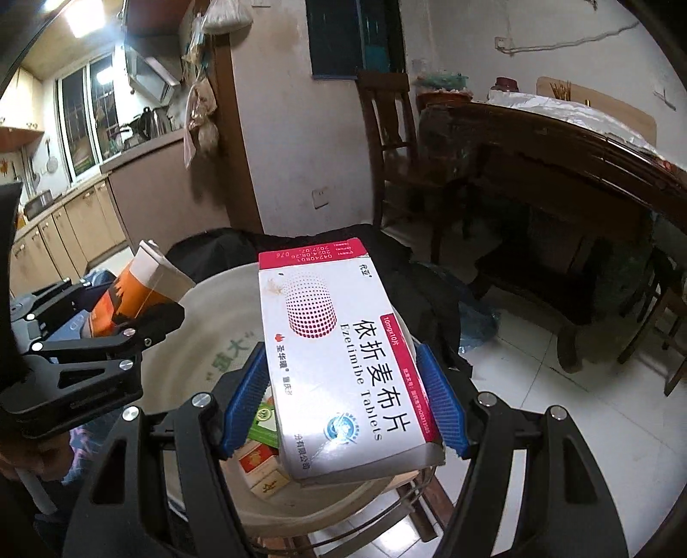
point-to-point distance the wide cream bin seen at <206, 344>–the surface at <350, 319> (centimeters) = 23.6
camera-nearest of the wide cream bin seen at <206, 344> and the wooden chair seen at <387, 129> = wide cream bin
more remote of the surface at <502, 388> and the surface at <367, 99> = surface at <367, 99>
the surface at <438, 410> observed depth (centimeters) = 8.5
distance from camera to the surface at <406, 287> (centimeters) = 80.9
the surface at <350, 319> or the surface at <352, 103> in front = surface at <350, 319>
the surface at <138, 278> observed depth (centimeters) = 11.5
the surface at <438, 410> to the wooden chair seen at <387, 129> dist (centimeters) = 142.3
